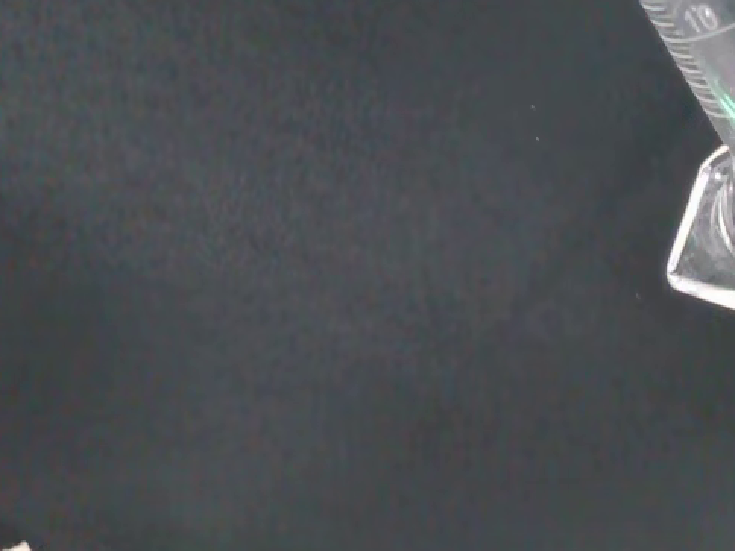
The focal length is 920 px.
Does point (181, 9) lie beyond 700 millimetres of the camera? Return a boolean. false
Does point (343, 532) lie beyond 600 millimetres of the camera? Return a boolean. false
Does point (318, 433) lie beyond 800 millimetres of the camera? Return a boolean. false
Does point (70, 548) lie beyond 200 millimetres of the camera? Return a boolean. true
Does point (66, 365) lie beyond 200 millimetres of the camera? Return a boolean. true
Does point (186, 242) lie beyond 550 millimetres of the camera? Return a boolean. false
